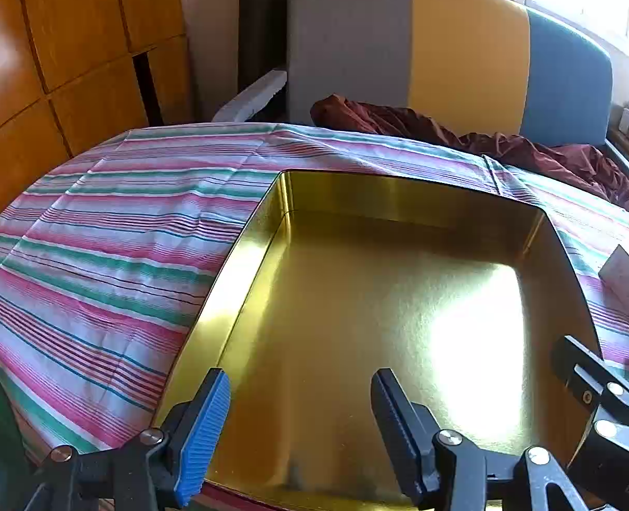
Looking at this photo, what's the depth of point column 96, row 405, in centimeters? approximately 18.6 centimeters
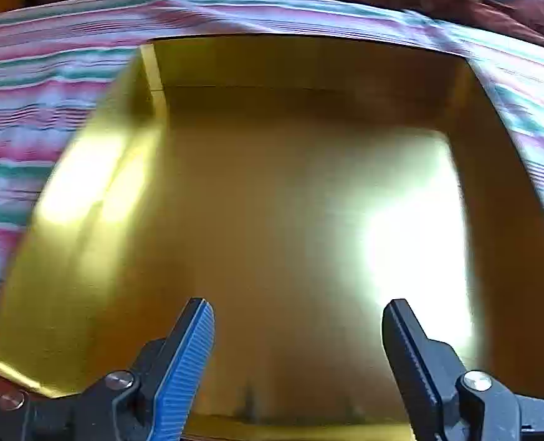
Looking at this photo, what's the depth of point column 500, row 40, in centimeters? approximately 41.1 centimeters
